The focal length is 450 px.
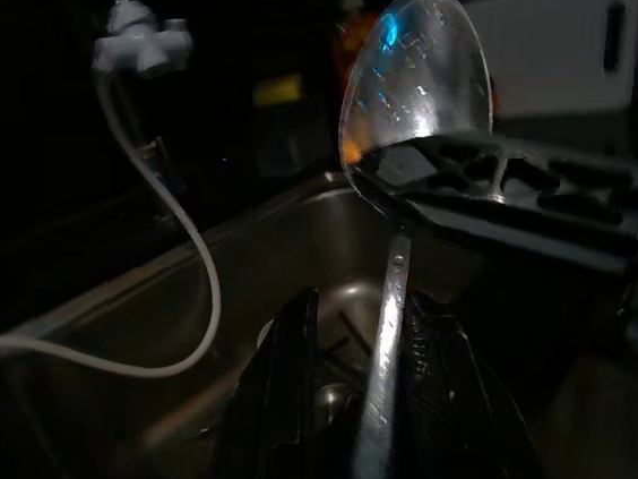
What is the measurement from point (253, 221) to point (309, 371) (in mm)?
581

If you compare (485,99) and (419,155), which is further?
(485,99)

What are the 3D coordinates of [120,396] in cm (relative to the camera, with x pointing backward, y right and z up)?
(-52.0, -23.2, -18.4)

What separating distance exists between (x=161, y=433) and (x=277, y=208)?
0.34 meters

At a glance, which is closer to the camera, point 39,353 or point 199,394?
point 39,353

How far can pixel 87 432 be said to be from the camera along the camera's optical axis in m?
0.47

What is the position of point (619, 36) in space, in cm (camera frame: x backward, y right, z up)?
(-61.0, 41.1, 27.7)

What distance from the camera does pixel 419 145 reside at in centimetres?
12.2

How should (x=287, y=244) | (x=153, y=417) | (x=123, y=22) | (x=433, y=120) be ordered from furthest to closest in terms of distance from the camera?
1. (x=287, y=244)
2. (x=153, y=417)
3. (x=123, y=22)
4. (x=433, y=120)

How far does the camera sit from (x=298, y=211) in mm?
694

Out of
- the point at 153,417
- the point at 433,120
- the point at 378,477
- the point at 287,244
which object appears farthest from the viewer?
the point at 287,244

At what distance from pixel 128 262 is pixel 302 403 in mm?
553

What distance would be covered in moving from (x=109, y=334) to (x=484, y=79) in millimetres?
505

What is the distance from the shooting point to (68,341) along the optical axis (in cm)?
48.8

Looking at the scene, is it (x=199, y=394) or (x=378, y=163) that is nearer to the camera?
(x=378, y=163)

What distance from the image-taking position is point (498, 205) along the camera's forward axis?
0.10 m

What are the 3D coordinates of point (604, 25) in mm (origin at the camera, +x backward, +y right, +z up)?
(-616, 394, 295)

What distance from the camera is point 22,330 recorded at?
47.4cm

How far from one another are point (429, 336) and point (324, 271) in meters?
0.65

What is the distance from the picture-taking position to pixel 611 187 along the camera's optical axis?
0.09 m

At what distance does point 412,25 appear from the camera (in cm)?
14.6

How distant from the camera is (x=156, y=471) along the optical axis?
0.53 m

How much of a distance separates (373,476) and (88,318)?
51.1 centimetres
